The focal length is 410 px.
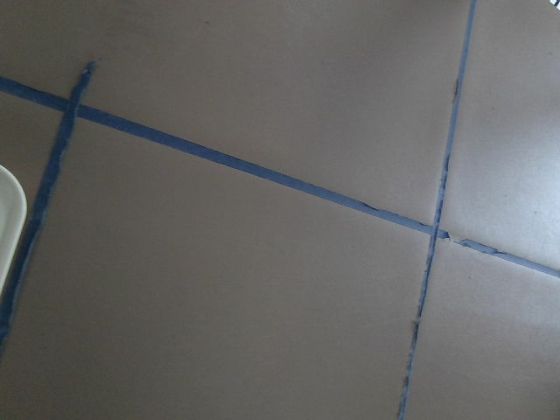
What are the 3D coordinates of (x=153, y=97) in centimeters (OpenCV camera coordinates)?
(-10.2, -9.3, 32.8)

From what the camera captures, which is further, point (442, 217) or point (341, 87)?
point (442, 217)

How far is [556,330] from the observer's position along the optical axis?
61.5 centimetres

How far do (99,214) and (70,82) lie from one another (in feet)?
0.326

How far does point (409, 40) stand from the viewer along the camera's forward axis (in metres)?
0.469

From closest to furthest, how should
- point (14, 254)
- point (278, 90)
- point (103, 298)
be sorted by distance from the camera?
point (14, 254), point (103, 298), point (278, 90)

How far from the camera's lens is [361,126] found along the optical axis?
0.433 meters

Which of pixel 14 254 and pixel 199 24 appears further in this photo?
pixel 199 24

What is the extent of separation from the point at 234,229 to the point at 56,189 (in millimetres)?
142

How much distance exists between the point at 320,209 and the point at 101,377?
0.783 feet

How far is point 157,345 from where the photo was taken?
0.328 metres

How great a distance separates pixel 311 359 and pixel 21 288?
25.8cm

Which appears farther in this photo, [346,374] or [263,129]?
[346,374]

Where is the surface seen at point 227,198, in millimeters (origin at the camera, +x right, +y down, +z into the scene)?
(-47, -12, 358)

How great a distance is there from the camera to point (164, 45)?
333mm

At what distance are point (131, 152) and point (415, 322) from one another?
35.5cm

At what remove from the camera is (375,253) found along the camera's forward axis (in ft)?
1.442

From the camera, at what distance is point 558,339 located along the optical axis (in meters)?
0.617

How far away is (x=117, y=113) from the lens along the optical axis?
1.033ft

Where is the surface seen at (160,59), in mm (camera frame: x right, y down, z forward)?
(-98, -124, 331)

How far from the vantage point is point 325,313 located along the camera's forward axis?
40.7 cm

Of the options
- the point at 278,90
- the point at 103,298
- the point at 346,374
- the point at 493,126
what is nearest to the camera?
the point at 103,298

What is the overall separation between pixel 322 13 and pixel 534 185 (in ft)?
1.328
